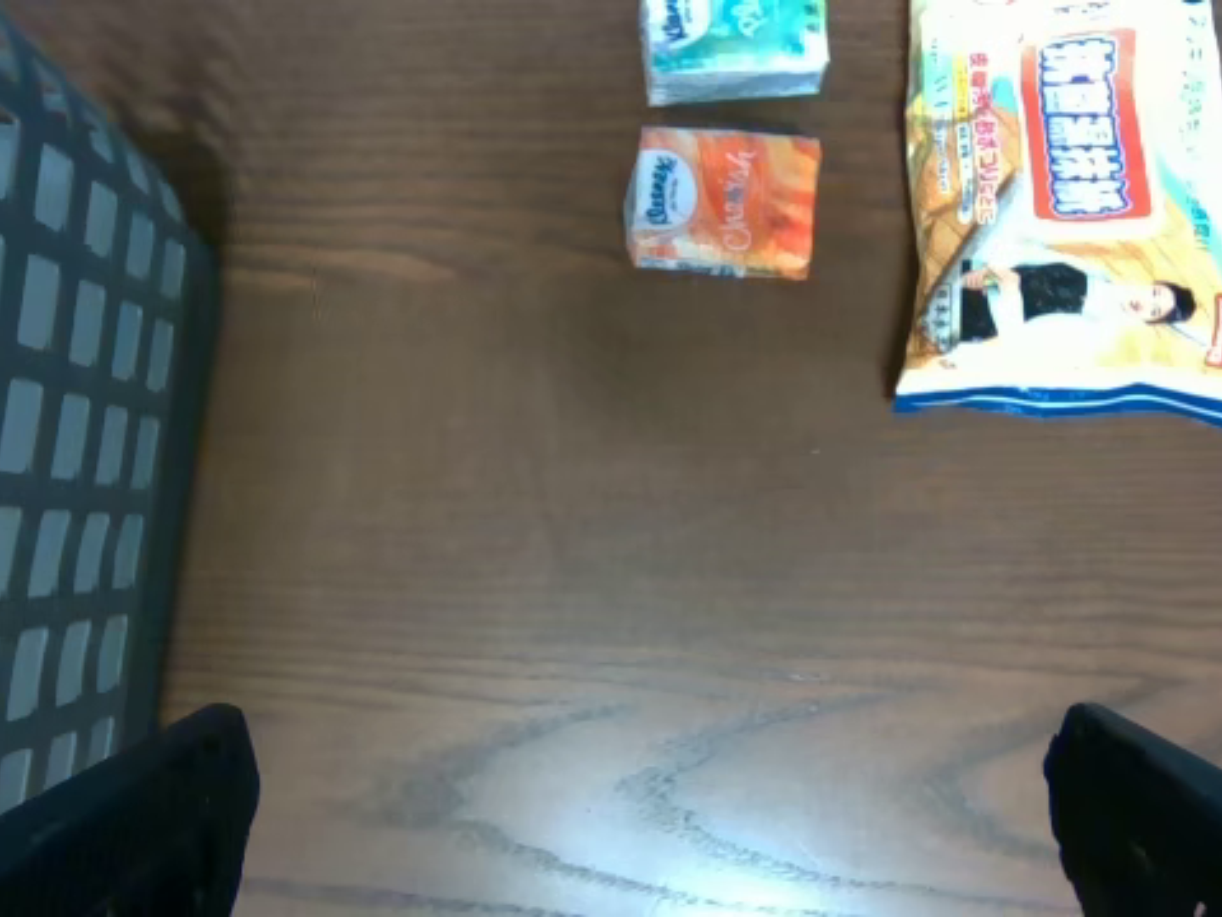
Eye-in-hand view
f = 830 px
open gripper how much for the small orange packet @ x=724, y=182 (centimetres)? Tell me briefly. 7.3cm, roughly.
depth of the red label @ x=1090, y=187
(in centimetres) Tell me briefly. Approximately 31.0cm.
